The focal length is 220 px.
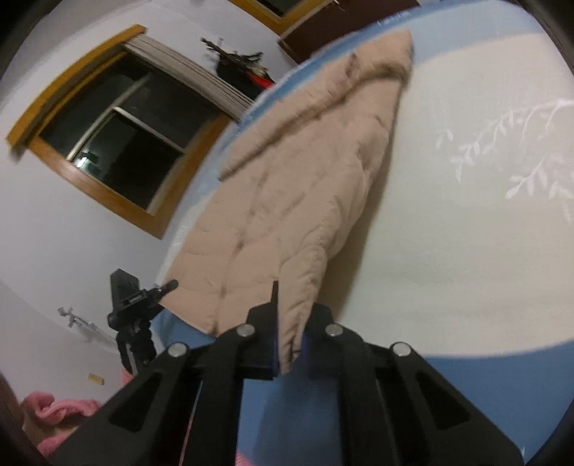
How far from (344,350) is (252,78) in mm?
2835

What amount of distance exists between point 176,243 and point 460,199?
885mm

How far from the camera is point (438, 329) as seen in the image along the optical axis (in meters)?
0.101

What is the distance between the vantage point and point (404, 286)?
0.433 feet

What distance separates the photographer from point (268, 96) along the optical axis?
1004mm

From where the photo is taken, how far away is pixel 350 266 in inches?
6.78

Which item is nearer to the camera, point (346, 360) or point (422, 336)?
point (346, 360)

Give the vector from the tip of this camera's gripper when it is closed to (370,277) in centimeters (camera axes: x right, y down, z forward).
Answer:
(6.0, -0.5, 2.6)

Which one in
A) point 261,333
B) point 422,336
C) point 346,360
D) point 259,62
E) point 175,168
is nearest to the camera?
point 346,360

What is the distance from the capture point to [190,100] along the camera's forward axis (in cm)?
189.9

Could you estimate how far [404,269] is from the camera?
0.452 feet

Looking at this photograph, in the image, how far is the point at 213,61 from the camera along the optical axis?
1954mm

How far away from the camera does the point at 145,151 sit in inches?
64.77

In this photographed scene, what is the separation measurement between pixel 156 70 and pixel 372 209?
2.718 metres

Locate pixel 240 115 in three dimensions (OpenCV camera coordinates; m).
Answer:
(-0.517, -1.288, 2.091)

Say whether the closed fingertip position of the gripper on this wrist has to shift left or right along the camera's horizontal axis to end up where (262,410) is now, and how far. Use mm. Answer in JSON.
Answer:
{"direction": "left", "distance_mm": 26}

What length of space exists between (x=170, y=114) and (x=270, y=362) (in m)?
2.452

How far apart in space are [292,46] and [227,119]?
1.388m

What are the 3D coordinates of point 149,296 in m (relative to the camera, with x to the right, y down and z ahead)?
(-0.257, 0.113, 0.337)

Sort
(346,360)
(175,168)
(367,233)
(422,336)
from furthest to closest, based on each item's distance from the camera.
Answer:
(175,168) → (367,233) → (422,336) → (346,360)

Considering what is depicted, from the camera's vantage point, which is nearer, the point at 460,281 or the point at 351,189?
the point at 460,281

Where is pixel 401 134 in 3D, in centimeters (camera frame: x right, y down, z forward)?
(12.1, -10.8, 19.7)

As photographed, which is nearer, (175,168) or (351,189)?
(351,189)

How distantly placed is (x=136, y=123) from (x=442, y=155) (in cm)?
237.6

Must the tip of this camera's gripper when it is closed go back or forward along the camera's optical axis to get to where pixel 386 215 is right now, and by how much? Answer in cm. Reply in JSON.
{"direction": "forward", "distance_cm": 4.0}

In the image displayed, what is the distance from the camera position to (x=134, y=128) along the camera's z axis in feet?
5.126

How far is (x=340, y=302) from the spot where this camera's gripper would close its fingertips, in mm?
54
